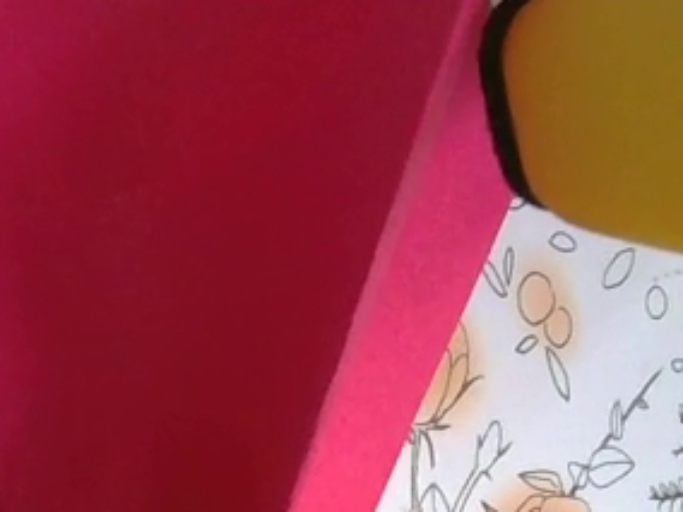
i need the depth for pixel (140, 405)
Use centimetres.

about 9.7 centimetres

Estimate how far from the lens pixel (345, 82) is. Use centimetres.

about 11.5 centimetres

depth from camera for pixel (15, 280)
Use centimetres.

about 9.1 centimetres

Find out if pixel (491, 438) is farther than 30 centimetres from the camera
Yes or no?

no

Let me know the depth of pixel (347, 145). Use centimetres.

about 11.4 centimetres

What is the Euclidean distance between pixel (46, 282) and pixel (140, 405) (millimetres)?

about 16 millimetres

